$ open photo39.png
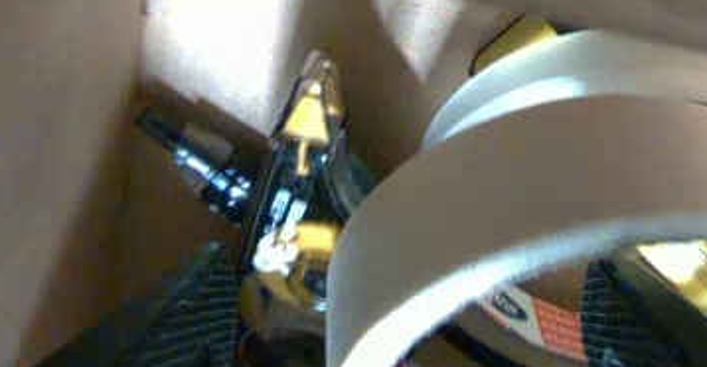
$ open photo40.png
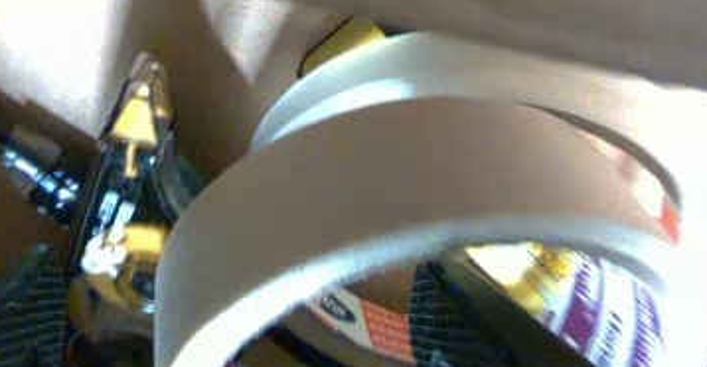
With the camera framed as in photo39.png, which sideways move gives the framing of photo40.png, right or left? Right
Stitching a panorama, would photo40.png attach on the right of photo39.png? Yes
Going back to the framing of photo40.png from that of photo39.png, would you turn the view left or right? Right
